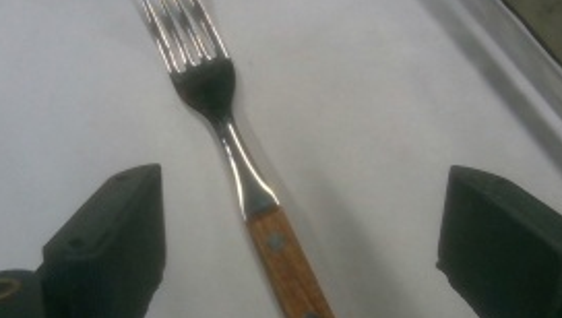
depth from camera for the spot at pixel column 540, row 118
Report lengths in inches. roughly 6.3 inches
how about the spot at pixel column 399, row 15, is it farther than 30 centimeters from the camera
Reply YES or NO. NO
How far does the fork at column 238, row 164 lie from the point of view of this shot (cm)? roughly 16.4 centimeters
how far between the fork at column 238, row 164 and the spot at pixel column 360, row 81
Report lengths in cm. roughly 5.4 centimeters
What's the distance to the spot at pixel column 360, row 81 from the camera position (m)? roughly 0.168 meters
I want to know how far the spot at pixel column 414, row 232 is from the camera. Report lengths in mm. roughly 154 millimeters
